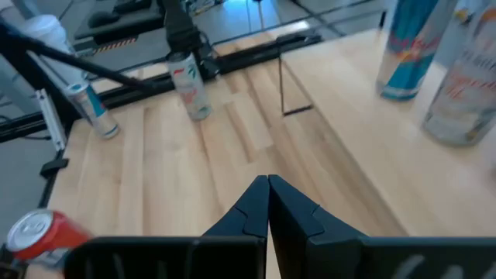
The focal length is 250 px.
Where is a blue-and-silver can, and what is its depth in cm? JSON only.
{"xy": [83, 98], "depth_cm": 52.4}
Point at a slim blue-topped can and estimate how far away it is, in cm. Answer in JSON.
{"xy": [422, 15], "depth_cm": 25.2}
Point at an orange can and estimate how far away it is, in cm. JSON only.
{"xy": [43, 236], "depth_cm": 31.0}
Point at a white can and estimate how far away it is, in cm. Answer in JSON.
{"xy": [459, 122], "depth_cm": 25.1}
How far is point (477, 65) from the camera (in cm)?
21.2
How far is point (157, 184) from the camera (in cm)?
48.8
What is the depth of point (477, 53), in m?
0.208
